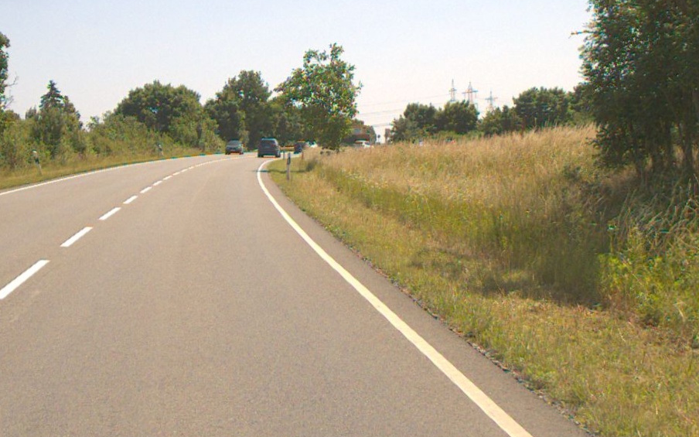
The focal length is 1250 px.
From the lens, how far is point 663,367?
354 inches

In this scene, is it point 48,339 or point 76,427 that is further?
point 48,339

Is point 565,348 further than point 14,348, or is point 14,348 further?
point 565,348

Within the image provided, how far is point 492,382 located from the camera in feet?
27.3

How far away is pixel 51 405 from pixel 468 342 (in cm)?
377

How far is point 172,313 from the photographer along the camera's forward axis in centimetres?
1097

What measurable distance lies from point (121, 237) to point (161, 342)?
987 centimetres

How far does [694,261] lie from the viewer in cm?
1162

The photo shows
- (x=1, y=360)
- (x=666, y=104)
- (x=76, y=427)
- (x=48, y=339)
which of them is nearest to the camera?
(x=76, y=427)

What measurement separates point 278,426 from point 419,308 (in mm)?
4881

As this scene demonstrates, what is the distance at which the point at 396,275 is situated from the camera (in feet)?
48.1

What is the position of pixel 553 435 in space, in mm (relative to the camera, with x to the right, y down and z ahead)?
(1056, 1079, 6768)

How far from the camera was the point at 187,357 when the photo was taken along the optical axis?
867 cm

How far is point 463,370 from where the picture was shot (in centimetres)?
851

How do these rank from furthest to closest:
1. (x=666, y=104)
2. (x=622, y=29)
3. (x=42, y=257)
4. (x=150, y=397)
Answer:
(x=622, y=29) → (x=666, y=104) → (x=42, y=257) → (x=150, y=397)

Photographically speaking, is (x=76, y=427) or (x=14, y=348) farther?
(x=14, y=348)

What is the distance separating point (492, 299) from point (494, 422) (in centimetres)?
519

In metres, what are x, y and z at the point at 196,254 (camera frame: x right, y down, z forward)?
(-2.02, 0.46, 16.43)

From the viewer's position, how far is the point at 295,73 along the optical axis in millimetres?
63382

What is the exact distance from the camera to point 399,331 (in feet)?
33.4

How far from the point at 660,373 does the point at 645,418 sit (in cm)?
185

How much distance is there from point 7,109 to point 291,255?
40821 millimetres

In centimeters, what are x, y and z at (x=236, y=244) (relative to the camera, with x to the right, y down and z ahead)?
(-165, 36, 1821)
